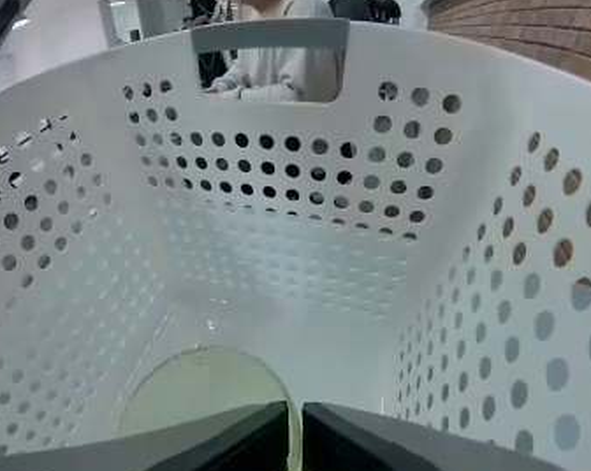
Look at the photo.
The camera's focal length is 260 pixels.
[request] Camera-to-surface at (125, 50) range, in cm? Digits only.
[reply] 13.0
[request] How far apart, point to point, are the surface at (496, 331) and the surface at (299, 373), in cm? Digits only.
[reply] 15.9
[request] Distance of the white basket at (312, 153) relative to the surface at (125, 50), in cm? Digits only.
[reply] 13.0
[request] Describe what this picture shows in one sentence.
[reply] A gripper's dark fingers reach into a white plastic basket full of round holes, next to a pale, rounded object, with a person in a light top partly visible beyond the rim.
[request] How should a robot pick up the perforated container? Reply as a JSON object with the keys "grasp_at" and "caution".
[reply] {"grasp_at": "the rim beside the handle opening", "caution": "keep it level so that nothing inside slides or falls out"}
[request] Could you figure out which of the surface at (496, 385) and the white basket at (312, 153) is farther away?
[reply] white basket at (312, 153)
